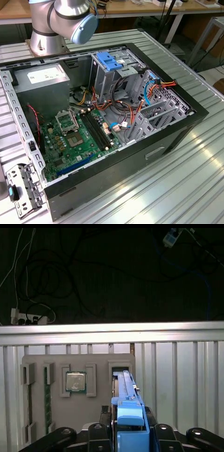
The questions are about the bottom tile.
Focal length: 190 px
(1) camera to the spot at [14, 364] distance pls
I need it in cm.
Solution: 34.9 cm
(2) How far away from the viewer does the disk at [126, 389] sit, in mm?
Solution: 175 mm
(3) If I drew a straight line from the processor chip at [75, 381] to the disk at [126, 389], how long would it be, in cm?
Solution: 17.2 cm
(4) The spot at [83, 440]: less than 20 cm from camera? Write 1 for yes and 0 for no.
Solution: 1
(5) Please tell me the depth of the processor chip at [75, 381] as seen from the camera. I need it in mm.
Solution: 327 mm
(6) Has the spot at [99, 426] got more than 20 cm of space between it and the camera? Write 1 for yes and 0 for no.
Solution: 0
